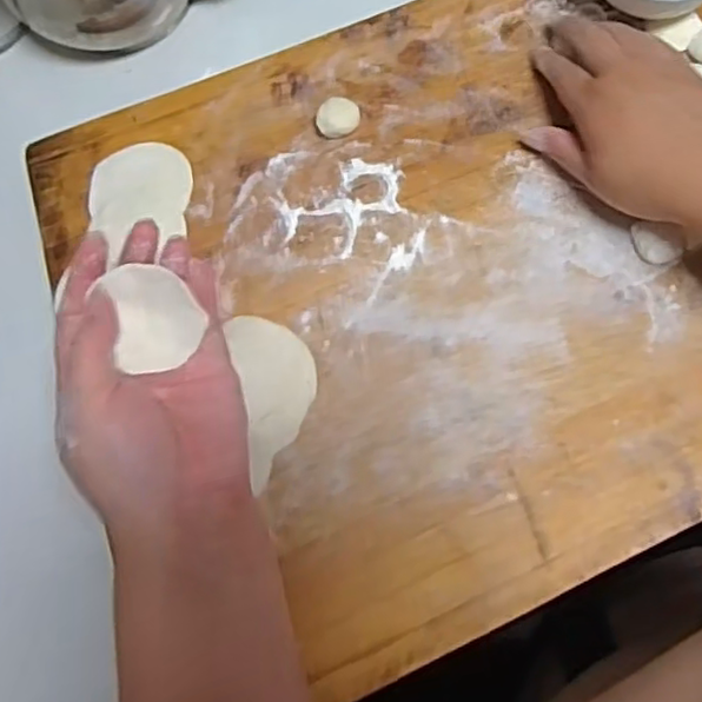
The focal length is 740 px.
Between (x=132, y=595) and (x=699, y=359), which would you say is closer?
(x=132, y=595)

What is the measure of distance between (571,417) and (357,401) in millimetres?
117

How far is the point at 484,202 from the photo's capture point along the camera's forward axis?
0.43 metres

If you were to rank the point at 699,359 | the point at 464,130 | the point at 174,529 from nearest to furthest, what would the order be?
the point at 174,529, the point at 699,359, the point at 464,130

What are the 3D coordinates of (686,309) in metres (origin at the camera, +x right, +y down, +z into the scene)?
(0.189, -0.022, 0.405)

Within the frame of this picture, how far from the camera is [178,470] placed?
347 millimetres

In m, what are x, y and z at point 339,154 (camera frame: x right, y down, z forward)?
(-0.008, -0.120, 0.450)

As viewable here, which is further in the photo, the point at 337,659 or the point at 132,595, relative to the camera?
the point at 337,659

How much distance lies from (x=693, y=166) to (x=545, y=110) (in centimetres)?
12.0

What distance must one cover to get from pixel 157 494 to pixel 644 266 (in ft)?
0.90

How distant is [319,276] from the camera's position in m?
0.44

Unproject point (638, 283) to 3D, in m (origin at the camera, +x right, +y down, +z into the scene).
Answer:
(0.164, -0.037, 0.411)

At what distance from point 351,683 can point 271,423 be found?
128mm

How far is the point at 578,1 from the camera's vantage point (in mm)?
444

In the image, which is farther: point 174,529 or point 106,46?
point 106,46

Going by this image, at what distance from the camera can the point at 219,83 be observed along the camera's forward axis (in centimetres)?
47.7

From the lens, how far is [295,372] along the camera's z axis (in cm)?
43.4

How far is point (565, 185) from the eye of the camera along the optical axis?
0.42 m

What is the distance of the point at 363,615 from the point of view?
16.30 inches

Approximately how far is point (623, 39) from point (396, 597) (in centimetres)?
32.4

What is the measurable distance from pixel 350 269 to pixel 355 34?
0.16m

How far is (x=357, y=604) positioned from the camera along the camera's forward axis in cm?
41.5

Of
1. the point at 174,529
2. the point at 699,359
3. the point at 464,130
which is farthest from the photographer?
the point at 464,130
